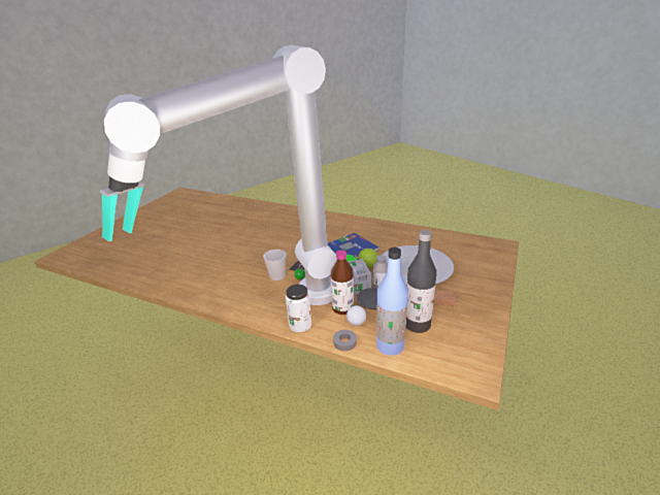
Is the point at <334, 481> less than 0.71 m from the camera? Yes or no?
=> no
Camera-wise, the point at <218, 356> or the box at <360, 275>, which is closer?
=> box at <360, 275>
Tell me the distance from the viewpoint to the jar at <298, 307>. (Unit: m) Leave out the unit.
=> 1.11
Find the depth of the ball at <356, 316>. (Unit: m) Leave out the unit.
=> 1.15
